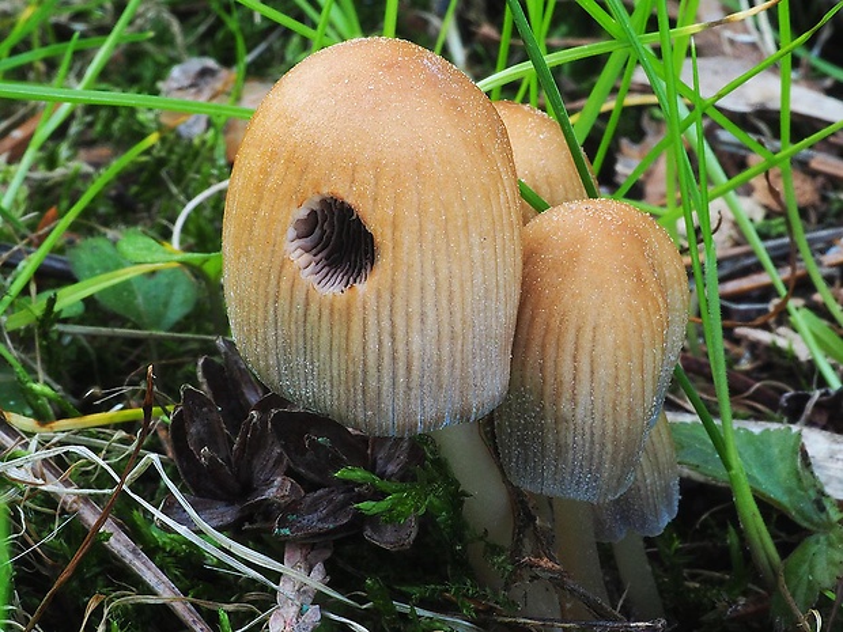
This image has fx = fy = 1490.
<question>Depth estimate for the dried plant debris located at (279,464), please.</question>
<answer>About 15.9cm.</answer>
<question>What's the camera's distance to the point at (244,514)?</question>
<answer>Approximately 15.7cm.</answer>
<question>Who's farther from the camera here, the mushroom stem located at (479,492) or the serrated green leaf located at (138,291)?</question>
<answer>The serrated green leaf, by depth.</answer>
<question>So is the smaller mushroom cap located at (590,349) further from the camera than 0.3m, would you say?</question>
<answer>no</answer>
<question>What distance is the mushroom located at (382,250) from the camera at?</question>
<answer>I'd say 12.9cm.</answer>
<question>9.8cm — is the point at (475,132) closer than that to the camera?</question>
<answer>no</answer>
